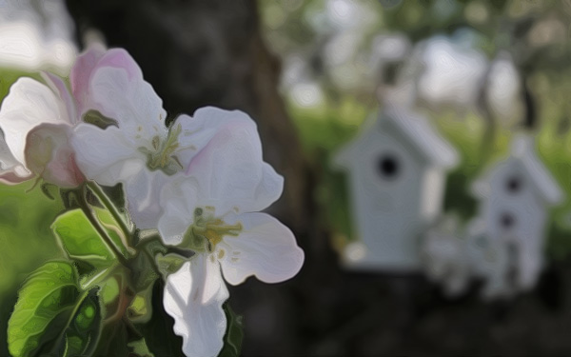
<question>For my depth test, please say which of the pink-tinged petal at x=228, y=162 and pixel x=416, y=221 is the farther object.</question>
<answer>pixel x=416, y=221</answer>
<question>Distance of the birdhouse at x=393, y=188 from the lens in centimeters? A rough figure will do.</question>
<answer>108cm</answer>
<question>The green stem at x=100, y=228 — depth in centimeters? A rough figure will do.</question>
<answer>24cm</answer>
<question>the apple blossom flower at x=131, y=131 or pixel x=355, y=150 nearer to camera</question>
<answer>the apple blossom flower at x=131, y=131</answer>
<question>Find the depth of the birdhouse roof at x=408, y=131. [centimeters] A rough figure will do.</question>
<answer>104cm</answer>
